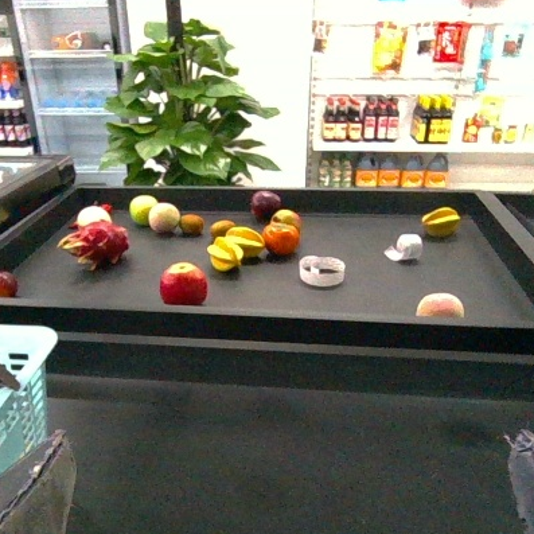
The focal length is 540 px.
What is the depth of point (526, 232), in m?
1.207
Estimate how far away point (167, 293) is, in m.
1.051
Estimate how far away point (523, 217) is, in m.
1.411
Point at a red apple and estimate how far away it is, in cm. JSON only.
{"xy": [183, 280], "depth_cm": 104.4}
